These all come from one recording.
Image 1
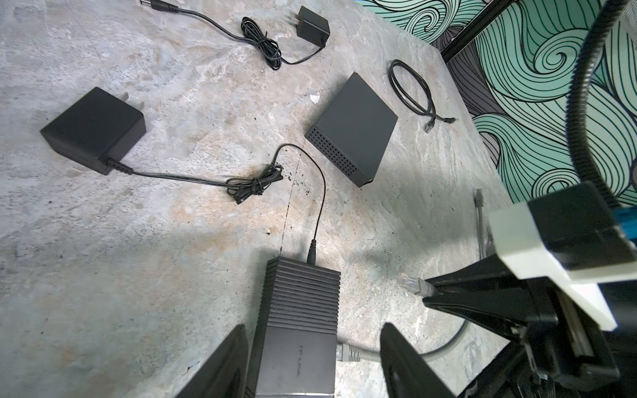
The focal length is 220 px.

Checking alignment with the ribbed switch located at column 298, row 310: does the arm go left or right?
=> left
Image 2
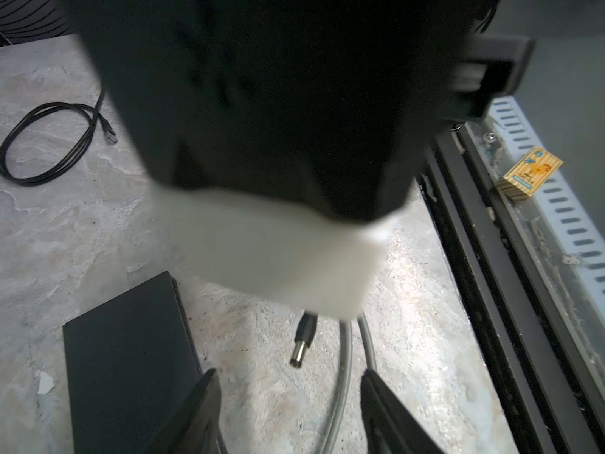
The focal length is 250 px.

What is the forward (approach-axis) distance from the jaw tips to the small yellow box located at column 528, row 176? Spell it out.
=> nineteen centimetres
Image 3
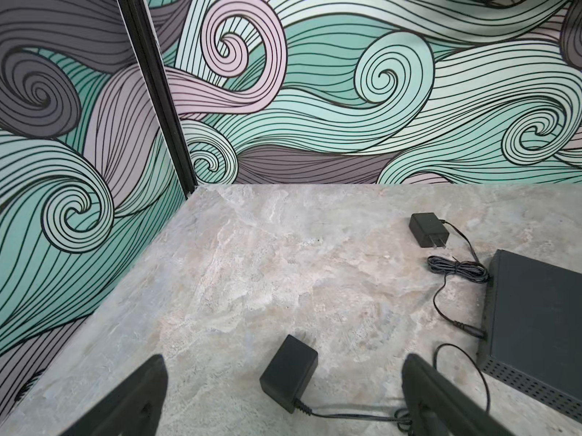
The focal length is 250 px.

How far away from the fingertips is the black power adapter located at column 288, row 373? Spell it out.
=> fifteen centimetres
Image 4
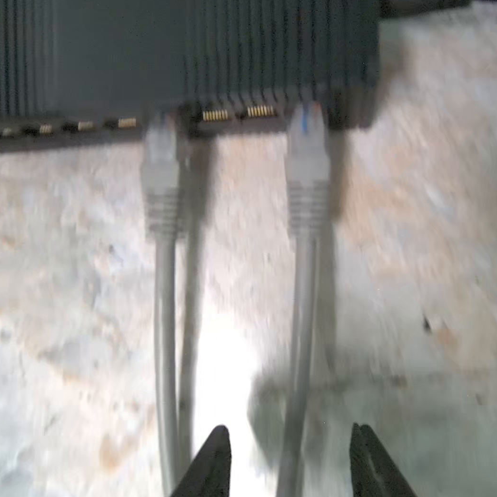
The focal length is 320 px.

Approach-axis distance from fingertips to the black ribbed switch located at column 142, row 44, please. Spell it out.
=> four centimetres
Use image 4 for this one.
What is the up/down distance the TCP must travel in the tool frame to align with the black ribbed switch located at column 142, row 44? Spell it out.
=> up ten centimetres
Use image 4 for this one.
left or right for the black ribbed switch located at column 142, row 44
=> left
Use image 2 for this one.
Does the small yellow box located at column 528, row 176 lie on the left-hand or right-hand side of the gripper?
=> right
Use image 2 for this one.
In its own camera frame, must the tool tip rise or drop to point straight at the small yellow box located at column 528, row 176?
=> up
